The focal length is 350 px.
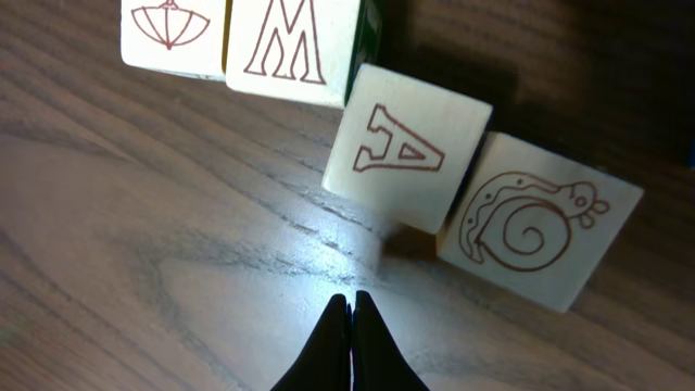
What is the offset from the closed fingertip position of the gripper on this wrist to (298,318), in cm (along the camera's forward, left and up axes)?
(3.1, 1.6, -1.0)

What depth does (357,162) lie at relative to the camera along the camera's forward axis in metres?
0.080

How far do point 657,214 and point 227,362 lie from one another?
5.89 inches

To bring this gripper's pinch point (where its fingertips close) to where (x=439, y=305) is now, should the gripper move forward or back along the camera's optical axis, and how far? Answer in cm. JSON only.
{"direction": "forward", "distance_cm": 1.7}

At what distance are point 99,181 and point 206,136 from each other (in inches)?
2.11

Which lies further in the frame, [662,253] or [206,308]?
[206,308]

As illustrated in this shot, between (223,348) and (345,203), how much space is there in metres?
0.078

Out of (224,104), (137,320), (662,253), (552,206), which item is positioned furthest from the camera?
(137,320)

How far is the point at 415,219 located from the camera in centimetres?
7.9

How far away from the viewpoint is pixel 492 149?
0.072m

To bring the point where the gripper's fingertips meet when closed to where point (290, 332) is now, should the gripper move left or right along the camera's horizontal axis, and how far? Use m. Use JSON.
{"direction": "left", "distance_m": 0.019}

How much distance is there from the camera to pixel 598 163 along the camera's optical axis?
0.094 meters

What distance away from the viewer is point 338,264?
0.389ft

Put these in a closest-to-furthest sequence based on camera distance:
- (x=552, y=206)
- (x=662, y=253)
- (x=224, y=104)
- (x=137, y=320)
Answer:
(x=552, y=206) < (x=662, y=253) < (x=224, y=104) < (x=137, y=320)

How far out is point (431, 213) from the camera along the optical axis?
0.256ft

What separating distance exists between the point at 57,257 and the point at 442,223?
165 millimetres

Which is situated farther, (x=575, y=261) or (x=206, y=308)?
(x=206, y=308)

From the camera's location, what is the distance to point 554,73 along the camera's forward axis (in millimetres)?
93

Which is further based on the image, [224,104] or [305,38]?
[224,104]

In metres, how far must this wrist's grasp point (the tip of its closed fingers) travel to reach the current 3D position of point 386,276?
0.026

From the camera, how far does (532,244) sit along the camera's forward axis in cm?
7.3

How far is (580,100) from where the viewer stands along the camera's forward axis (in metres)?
0.092

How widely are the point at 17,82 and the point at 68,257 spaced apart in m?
0.074

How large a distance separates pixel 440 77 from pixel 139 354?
161 mm

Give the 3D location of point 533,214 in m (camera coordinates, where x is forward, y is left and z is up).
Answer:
(0.072, -0.039, -0.004)

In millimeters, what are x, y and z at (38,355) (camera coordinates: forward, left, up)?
(165, 145, -77)

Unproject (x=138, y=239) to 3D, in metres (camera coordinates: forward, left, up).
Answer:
(0.138, 0.081, -0.018)
